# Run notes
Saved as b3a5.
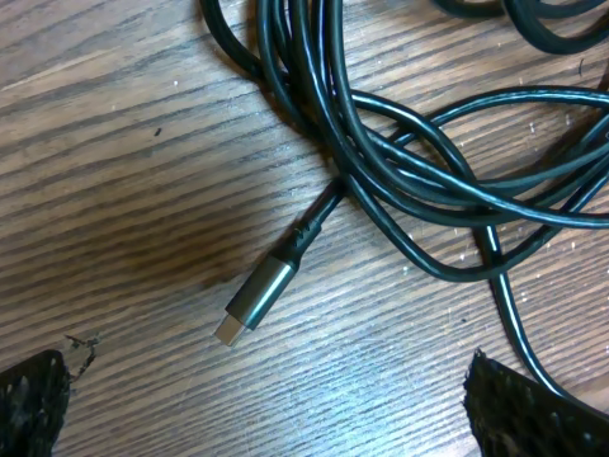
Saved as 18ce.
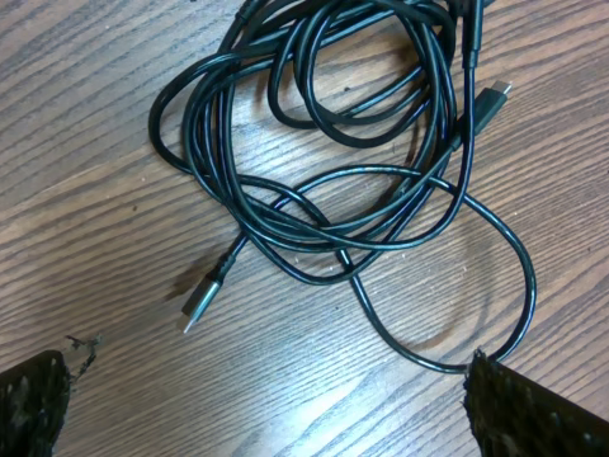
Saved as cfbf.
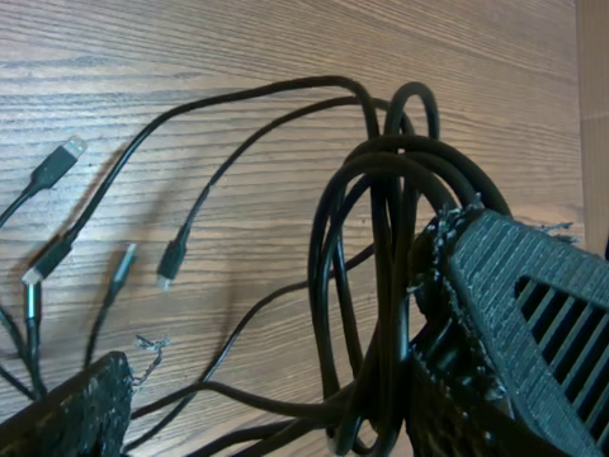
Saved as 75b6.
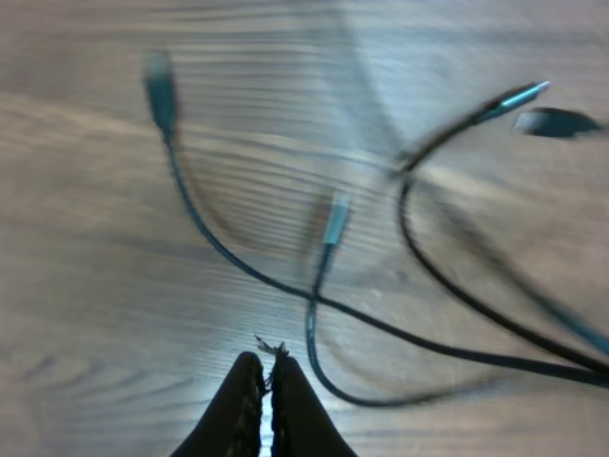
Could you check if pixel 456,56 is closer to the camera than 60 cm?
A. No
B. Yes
B
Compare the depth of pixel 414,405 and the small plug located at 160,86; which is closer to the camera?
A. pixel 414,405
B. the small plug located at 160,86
B
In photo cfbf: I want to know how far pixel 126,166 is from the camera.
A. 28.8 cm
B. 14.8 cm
A
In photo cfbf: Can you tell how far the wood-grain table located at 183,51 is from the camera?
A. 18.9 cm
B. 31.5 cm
B
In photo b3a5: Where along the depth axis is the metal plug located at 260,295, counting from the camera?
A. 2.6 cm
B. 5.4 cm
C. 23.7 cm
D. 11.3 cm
D
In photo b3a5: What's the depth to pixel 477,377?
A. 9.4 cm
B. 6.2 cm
A
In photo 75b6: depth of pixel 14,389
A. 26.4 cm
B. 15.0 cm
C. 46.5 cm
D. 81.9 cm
A
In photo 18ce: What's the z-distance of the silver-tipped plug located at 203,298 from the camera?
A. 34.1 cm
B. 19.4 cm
B
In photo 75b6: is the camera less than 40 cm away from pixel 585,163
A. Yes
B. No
A
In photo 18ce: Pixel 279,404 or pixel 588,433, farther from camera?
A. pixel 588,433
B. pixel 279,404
B
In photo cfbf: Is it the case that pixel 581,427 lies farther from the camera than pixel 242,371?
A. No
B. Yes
A
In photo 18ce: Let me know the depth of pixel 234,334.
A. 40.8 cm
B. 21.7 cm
B
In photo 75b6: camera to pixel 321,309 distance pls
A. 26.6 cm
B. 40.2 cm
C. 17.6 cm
A
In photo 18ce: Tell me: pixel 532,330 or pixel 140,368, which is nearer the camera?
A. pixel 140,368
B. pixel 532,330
A
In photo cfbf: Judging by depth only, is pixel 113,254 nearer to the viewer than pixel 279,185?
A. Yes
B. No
A
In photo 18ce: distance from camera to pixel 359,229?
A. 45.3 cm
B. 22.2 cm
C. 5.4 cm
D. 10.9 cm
B
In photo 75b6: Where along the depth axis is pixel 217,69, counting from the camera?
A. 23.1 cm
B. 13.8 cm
A
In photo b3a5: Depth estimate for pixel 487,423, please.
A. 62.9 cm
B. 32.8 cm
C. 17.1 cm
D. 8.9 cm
D
